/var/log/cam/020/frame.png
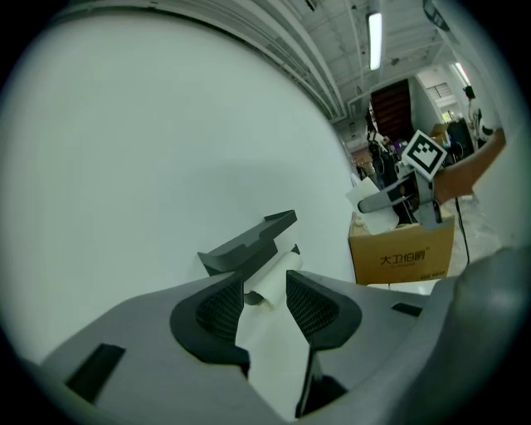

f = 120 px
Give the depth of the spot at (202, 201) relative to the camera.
0.220 m
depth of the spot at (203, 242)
0.206 m
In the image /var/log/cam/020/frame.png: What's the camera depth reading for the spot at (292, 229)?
0.399 m
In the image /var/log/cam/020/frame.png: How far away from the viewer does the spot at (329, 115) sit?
2.491 m
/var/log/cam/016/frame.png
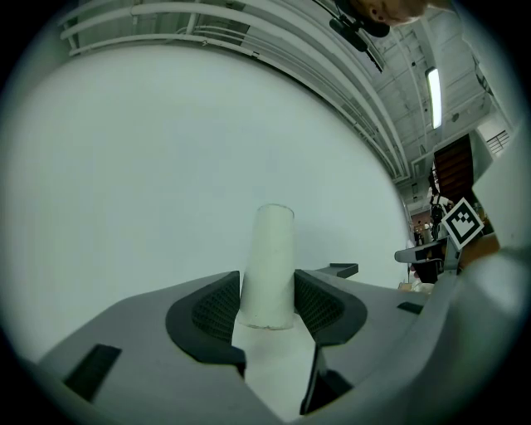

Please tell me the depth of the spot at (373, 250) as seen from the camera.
0.585 m
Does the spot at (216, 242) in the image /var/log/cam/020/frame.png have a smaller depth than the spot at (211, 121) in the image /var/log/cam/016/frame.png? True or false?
True
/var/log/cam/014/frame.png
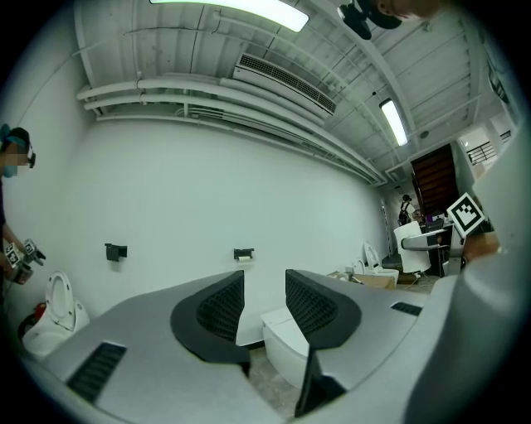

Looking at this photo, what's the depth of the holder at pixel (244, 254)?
1.201 m
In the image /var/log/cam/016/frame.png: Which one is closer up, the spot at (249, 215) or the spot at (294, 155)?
The spot at (249, 215)
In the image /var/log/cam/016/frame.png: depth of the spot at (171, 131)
0.248 m
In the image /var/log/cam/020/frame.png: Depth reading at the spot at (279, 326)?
0.267 m
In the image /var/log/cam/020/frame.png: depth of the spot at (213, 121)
0.273 m
